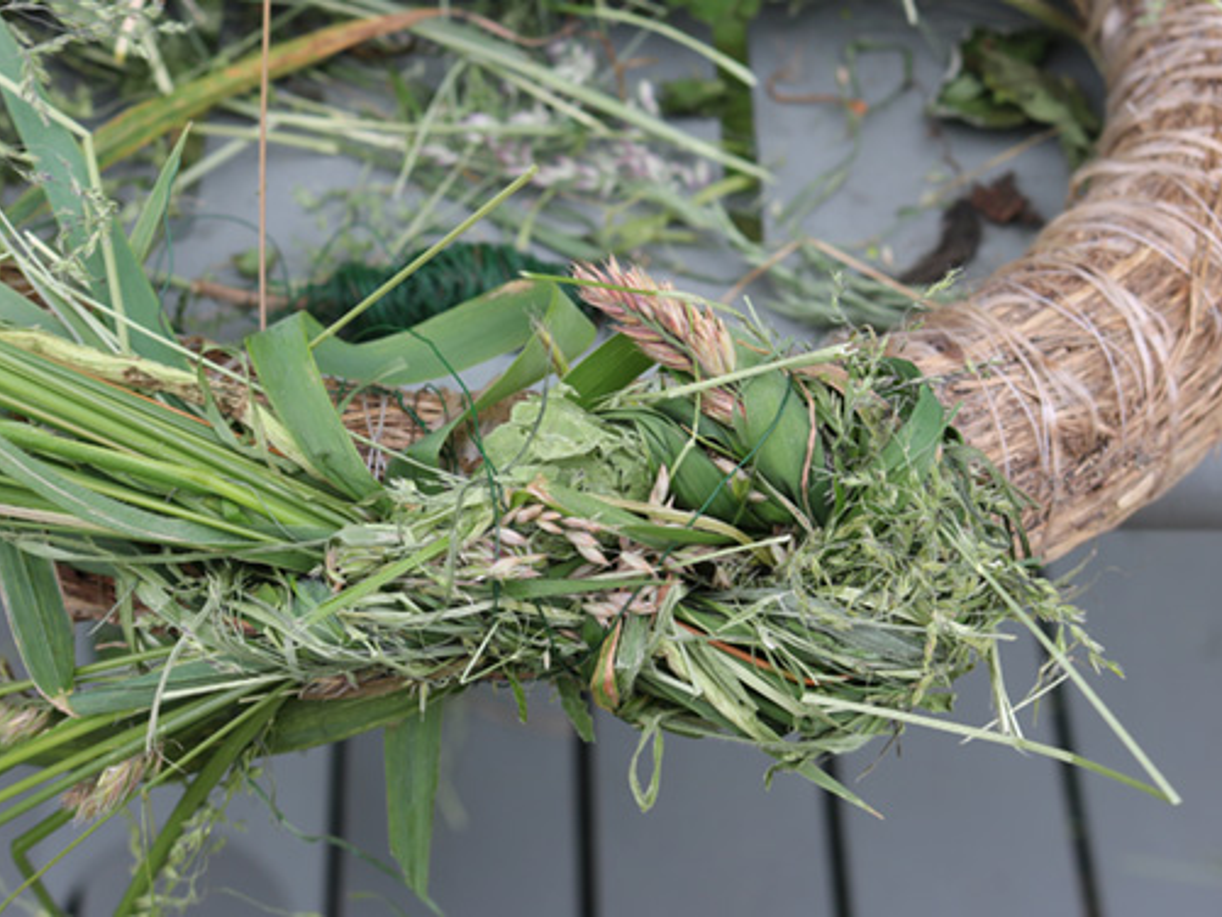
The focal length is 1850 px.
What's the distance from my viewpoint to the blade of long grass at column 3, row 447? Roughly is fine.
291 mm
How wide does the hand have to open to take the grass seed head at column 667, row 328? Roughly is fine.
11 mm
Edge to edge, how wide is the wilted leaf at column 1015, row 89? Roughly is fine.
25 mm
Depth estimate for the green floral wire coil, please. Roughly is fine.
397 mm
